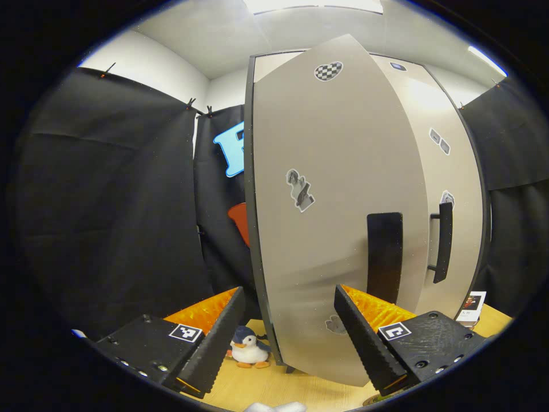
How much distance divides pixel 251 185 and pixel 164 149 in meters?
0.738

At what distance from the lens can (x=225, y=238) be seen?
1.048m

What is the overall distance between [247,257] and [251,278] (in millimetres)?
158

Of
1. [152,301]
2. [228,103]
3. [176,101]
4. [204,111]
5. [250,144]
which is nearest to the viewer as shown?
[250,144]

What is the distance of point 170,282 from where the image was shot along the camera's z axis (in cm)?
74.4

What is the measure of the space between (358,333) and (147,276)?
0.886m

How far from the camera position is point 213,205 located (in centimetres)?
104.4

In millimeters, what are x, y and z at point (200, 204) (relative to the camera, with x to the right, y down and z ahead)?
(-443, -11, 1043)

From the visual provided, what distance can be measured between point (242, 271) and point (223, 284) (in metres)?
0.185

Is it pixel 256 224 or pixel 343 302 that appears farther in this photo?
pixel 256 224

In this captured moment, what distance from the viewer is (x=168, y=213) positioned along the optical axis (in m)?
0.812

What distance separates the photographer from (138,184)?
2.100 feet

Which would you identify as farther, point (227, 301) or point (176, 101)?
point (176, 101)

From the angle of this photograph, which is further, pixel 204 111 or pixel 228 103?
pixel 228 103

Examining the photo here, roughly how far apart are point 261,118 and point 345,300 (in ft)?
1.141

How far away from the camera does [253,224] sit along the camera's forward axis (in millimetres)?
332

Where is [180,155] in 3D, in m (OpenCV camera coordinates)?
(-0.522, -0.313, 0.888)

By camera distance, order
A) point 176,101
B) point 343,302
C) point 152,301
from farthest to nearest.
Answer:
1. point 176,101
2. point 152,301
3. point 343,302

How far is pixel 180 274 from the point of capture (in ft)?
2.704

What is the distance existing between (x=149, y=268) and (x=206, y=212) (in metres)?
0.509

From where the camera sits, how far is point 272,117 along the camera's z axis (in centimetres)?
29.7

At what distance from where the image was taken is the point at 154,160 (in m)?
0.719

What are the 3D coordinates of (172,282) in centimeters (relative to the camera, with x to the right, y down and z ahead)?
(-52.9, 43.1, 75.6)
